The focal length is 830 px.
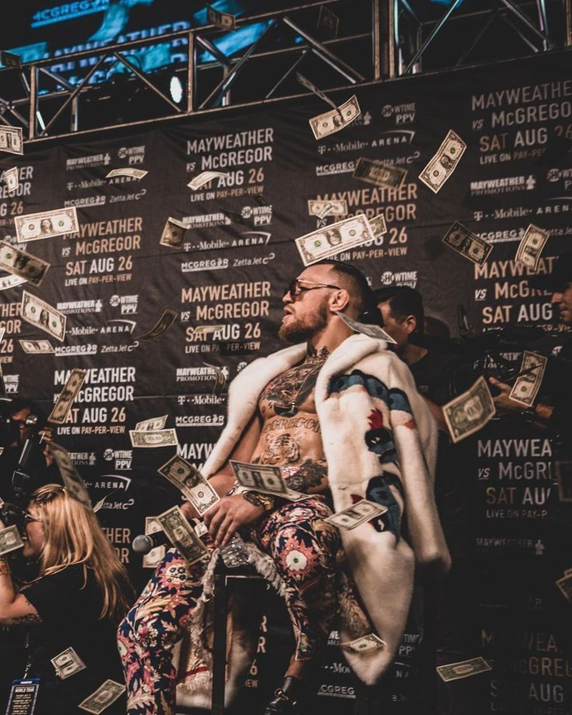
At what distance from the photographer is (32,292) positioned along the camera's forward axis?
4336mm

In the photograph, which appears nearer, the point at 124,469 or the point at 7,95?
the point at 124,469

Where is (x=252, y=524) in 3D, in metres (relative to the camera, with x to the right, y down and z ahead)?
(-0.11, 0.57, 2.84)

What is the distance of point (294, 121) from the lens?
3959 mm

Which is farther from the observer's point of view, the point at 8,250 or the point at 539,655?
the point at 8,250

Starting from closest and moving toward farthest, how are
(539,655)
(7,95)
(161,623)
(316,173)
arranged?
(161,623)
(539,655)
(316,173)
(7,95)

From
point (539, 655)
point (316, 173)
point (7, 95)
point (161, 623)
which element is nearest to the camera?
point (161, 623)

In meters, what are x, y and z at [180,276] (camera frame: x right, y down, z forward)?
(-0.51, -0.39, 4.04)

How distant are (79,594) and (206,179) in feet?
6.59

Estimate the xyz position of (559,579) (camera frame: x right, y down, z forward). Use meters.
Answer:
(1.02, 0.83, 3.11)

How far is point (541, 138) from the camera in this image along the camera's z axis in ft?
11.5

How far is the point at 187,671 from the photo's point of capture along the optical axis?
9.49 ft

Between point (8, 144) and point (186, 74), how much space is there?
103cm

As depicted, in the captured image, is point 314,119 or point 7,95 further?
point 7,95

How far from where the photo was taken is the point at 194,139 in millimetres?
4152

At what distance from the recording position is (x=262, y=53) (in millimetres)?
4145

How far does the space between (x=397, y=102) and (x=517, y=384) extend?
1437 mm

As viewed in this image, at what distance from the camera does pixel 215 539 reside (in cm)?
280

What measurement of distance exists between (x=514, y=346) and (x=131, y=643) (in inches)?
67.3

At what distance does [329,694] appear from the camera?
3432 millimetres

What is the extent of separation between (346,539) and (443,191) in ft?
5.37

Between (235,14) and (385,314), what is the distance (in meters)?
2.57

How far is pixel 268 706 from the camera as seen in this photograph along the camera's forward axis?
243cm
